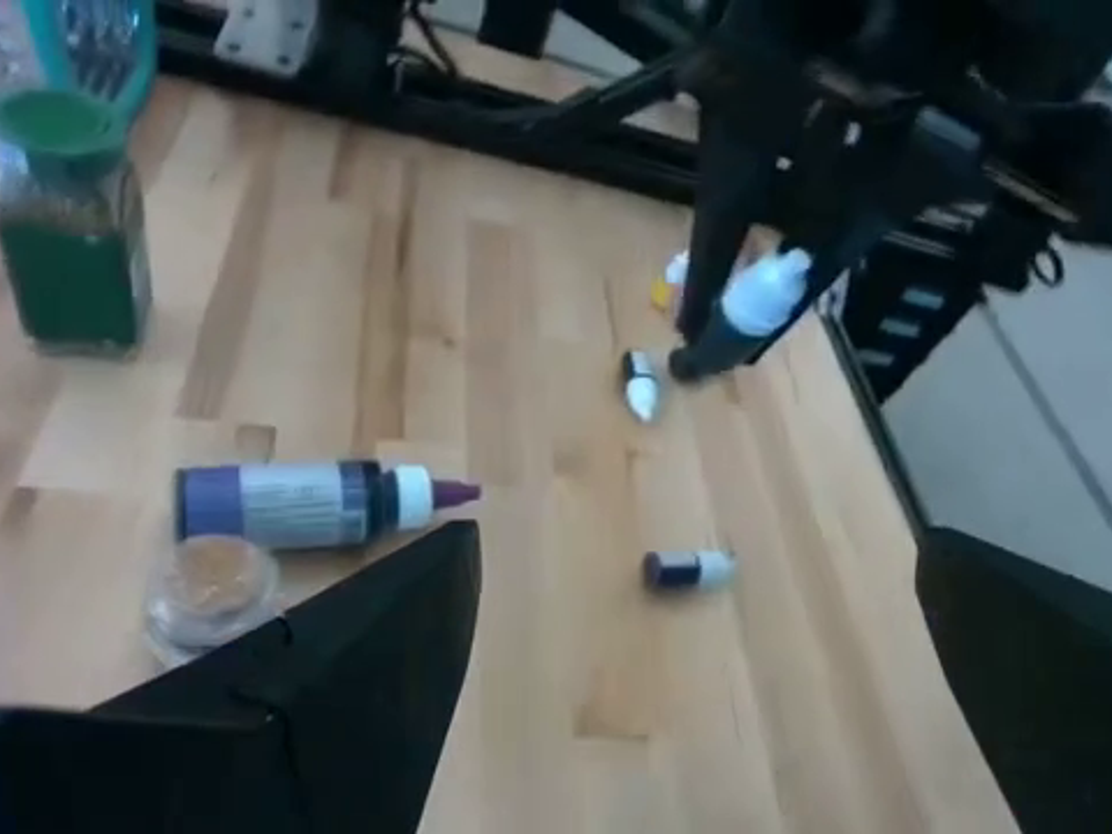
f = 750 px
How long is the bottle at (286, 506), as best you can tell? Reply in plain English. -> About 11.5 centimeters, I think.
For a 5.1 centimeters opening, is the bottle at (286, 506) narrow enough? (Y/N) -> Y
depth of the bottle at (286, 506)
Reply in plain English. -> The depth is 29.1 centimeters.
